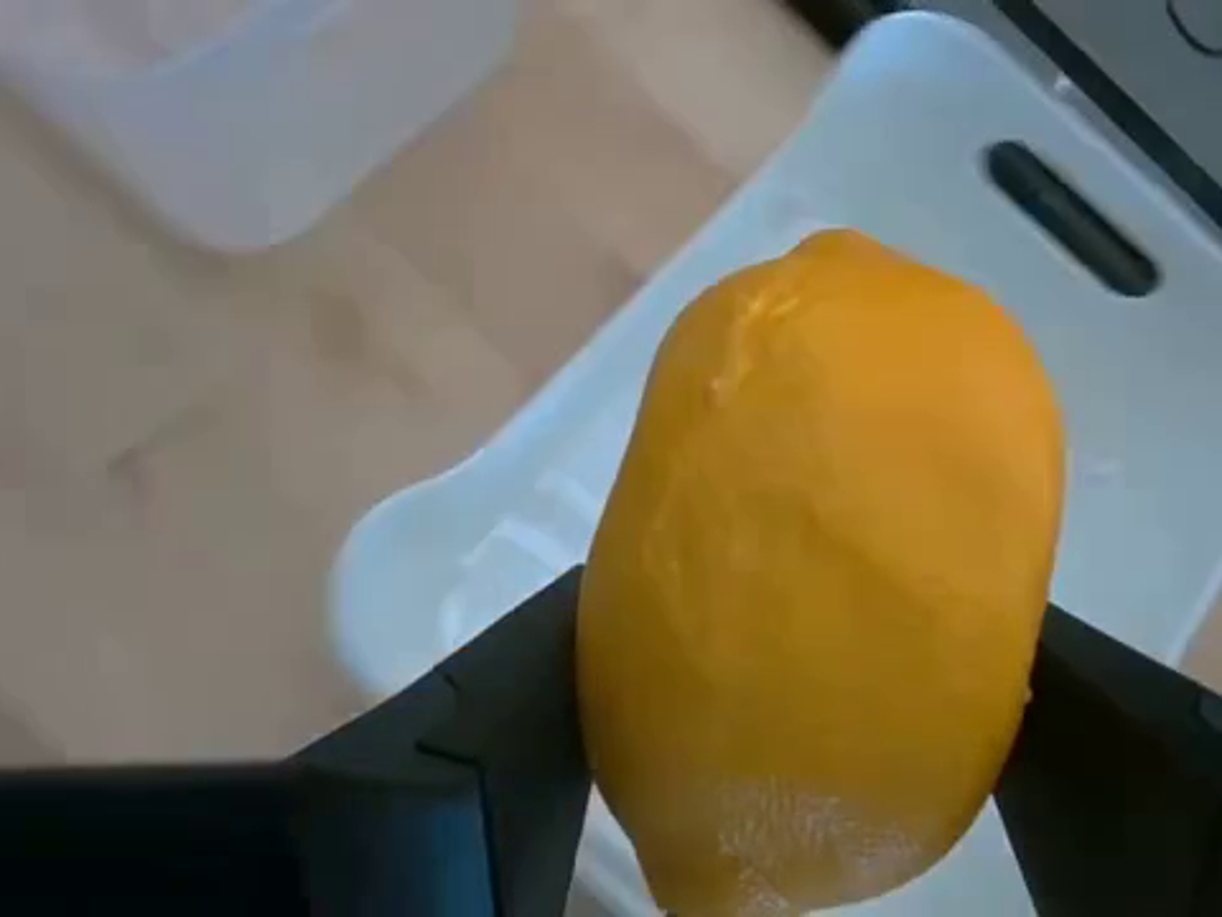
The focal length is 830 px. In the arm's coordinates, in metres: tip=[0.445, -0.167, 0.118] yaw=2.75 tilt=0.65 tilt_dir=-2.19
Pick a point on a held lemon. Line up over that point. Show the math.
Held lemon: pixel (826, 551)
Where the gripper would land: (804, 604)
Error right in the image: about -0.009 m, ignoring height (the point only appears right of the landing spot because of the viewpoint)
Error up in the image: about 0.001 m
Image right, in the arm's axes = (cos(yaw), sin(yaw)) = (cos(2.75), sin(2.75)) = (-0.924, 0.382)
Image up, in the arm's axes = (-sin(yaw), cos(yaw)) = (-0.382, -0.924)
Move = error right * image right + error up * image up = -0.009 * (-0.924, 0.382) + 0.001 * (-0.382, -0.924) = (0.008, -0.004) m
Goal = tip + move = (0.445, -0.167) + (0.008, -0.004) = (0.453, -0.171) m
Length of the move = sqrt(0.008^2 + (-0.004)^2) = 0.009 m
Lined up to begin with (within 0.02 m)? 0.009 < 0.02, so yes
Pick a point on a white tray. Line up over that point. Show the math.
White tray: pixel (1154, 383)
Where the gripper would land: (804, 604)
Error right in the image: about 0.125 m
Error up in the image: about 0.072 m
Image right, in the arm's axes = (cos(yaw), sin(yaw)) = (cos(2.75), sin(2.75)) = (-0.924, 0.382)
Image up, in the arm's axes = (-sin(yaw), cos(yaw)) = (-0.382, -0.924)
Move = error right * image right + error up * image up = 0.125 * (-0.924, 0.382) + 0.072 * (-0.382, -0.924) = (-0.143, -0.019) m
Goal = tip + move = (0.445, -0.167) + (-0.143, -0.019) = (0.302, -0.186) m
Length of the move = sqrt((-0.143)^2 + (-0.019)^2) = 0.144 m
Lined up to begin with (within 0.02 m)? 0.144 >= 0.02, so no
